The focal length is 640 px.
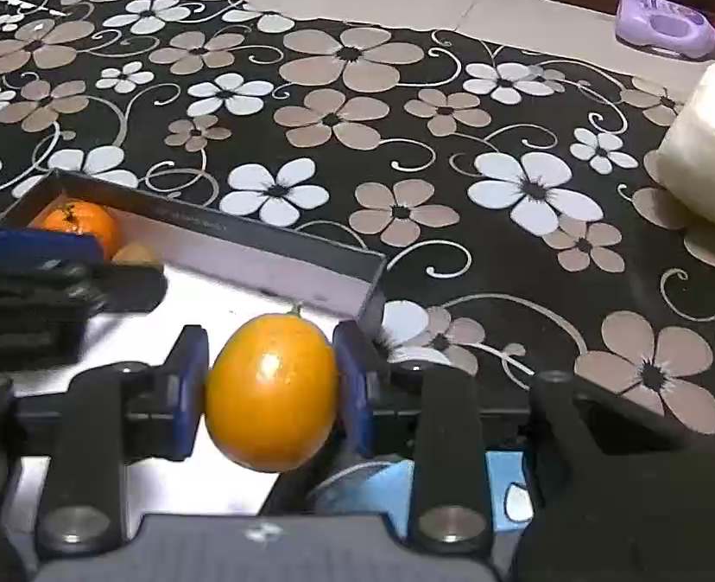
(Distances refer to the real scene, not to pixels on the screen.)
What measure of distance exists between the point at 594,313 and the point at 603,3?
151.9 cm

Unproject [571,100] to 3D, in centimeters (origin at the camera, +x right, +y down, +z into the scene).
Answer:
(15.0, -12.4, 41.1)

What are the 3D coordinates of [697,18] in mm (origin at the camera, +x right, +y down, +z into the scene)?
(878, -627, 1341)

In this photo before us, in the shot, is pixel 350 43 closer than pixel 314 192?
No

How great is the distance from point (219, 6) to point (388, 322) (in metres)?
0.364

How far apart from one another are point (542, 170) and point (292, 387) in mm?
281

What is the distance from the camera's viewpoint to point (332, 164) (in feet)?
1.196

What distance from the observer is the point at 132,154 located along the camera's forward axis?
371mm

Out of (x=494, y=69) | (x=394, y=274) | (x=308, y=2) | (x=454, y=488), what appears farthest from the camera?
(x=308, y=2)

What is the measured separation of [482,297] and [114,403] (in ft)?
0.761

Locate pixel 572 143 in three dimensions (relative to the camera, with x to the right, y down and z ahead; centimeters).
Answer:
(13.7, -8.7, 37.9)

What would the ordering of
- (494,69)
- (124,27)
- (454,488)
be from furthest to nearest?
(124,27), (494,69), (454,488)

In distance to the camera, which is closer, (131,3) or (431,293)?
(431,293)

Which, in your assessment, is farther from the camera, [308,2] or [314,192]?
[308,2]

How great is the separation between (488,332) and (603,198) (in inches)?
4.86

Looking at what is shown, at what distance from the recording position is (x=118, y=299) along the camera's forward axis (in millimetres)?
205

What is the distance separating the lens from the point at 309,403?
12.2 centimetres

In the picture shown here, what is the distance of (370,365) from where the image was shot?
0.367 feet

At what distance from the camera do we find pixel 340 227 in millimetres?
330

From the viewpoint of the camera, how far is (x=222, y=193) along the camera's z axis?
348 mm

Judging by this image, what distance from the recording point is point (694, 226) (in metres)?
0.332

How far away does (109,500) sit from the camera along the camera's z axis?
6.3 centimetres

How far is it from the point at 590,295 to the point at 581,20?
57.53 inches
